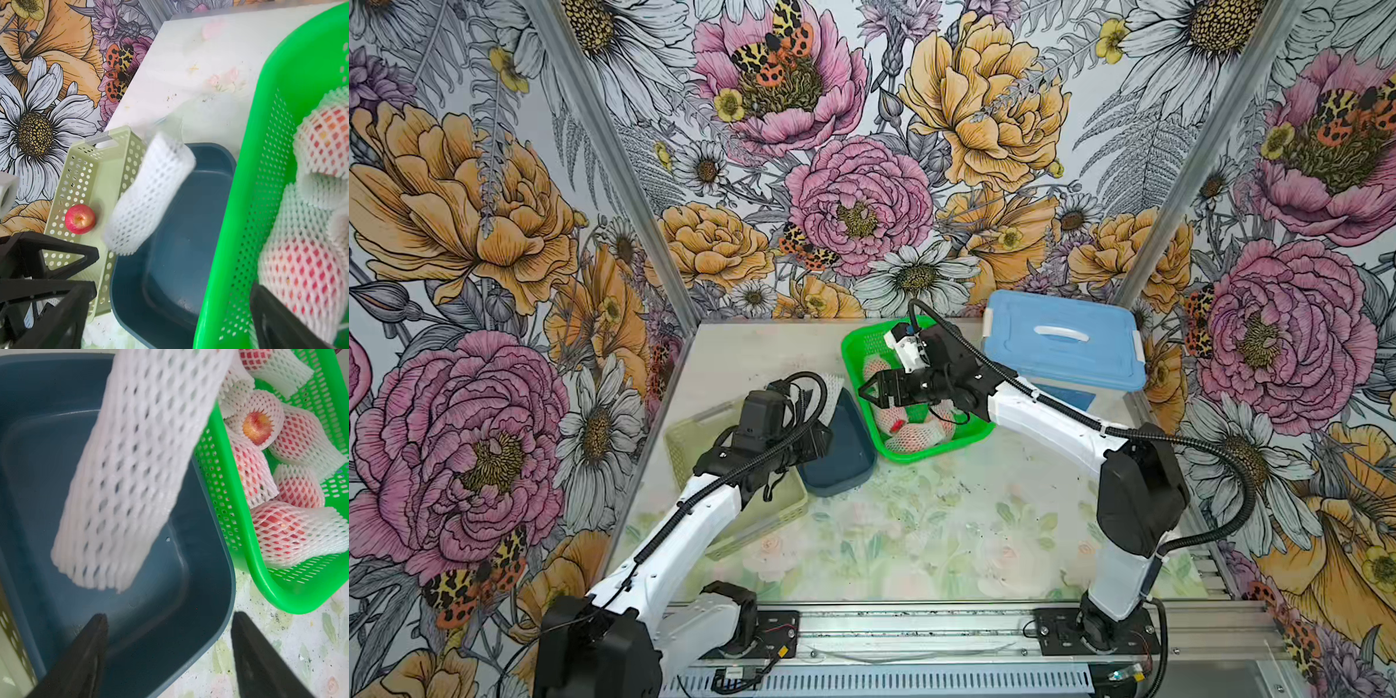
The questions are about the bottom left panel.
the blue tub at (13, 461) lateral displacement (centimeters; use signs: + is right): -13.9
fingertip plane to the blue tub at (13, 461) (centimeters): 12.9
